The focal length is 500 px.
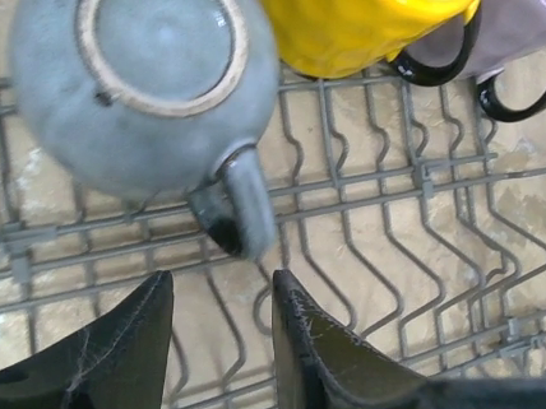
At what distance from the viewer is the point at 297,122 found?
28.0cm

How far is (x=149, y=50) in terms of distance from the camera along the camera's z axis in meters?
0.15

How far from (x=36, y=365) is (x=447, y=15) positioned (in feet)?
0.66

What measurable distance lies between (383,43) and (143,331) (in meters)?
0.18

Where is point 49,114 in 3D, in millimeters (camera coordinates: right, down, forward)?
(-69, -28, 150)

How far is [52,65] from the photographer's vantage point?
0.14 meters

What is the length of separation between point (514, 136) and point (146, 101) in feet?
0.96

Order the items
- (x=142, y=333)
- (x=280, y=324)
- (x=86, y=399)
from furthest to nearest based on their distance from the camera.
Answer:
(x=280, y=324), (x=142, y=333), (x=86, y=399)

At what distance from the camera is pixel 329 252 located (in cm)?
29.1

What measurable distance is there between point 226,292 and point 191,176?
11.2 centimetres

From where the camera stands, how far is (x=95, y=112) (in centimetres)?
14.8

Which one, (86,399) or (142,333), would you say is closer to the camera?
(86,399)

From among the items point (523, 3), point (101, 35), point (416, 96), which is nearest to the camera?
point (101, 35)

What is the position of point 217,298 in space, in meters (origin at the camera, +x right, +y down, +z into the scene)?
(-0.029, 0.049, 0.261)

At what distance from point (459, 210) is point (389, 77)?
10.0cm

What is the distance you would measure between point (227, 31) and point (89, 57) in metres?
0.04

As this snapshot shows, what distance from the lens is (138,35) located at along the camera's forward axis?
0.495ft

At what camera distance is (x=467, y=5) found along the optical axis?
0.699 feet

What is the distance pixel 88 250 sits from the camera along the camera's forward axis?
23.4cm

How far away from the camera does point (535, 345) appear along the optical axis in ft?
1.14

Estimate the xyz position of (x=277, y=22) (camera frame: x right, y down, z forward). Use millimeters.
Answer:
(2, -90, 244)

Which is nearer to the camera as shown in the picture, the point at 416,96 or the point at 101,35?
the point at 101,35

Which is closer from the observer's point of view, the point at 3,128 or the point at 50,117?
the point at 50,117
